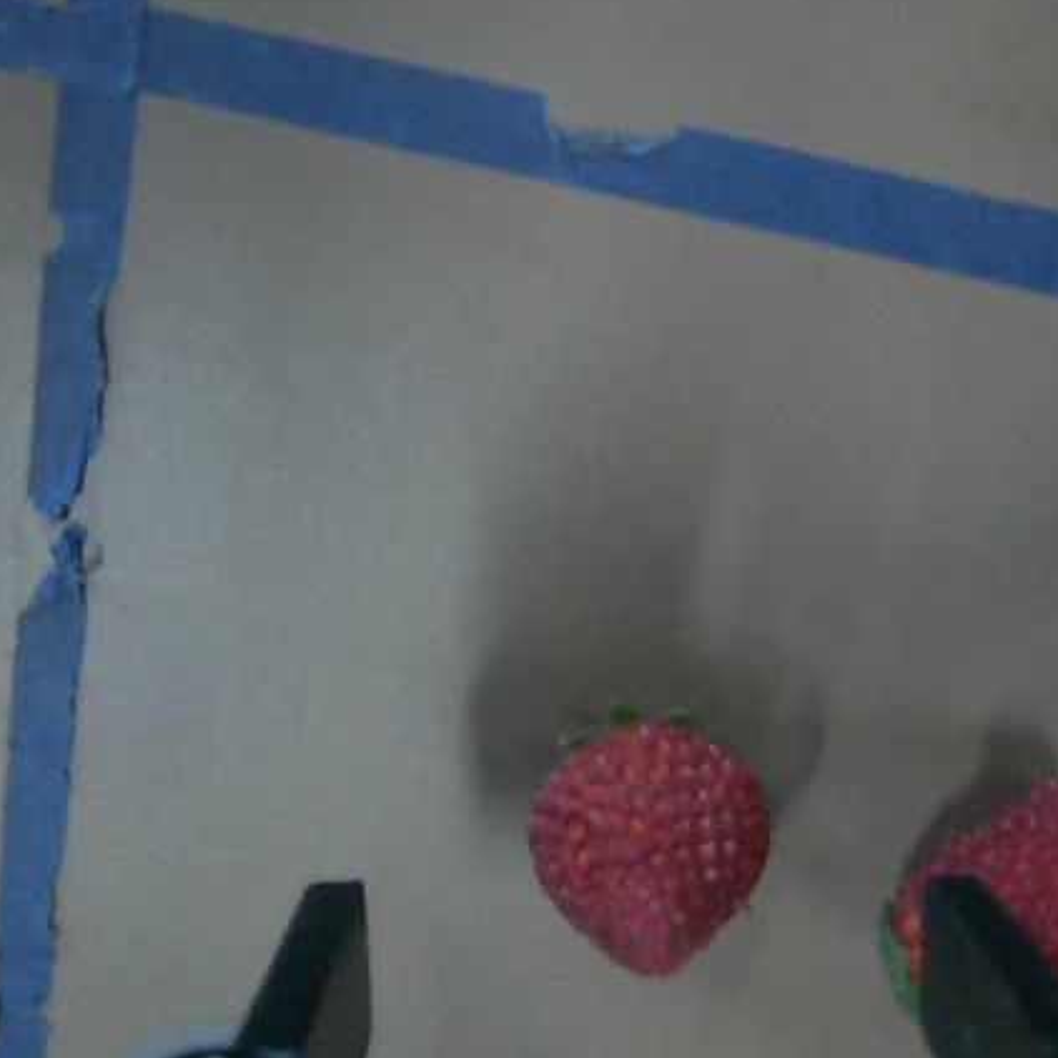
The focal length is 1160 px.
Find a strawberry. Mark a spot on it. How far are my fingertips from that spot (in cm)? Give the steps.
Where the fingertips would meet: pixel (641, 926), depth ≈ 16.0 cm
Strawberry: pixel (653, 828), depth ≈ 14.2 cm
Forward = object depth - fingertip depth = 14.2 - 16.0 = -1.8 cm
Right of the fingertips ≈ 0.0 cm
Down from the fingertips ≈ -1.9 cm
Distance = sqrt(forward^2 + right^2 + down^2) = sqrt((-1.8)^2 + 0.0^2 + (-1.9)^2) = 2.6 cm
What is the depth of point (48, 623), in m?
0.165
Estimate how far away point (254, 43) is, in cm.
13.9
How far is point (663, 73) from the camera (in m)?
0.138
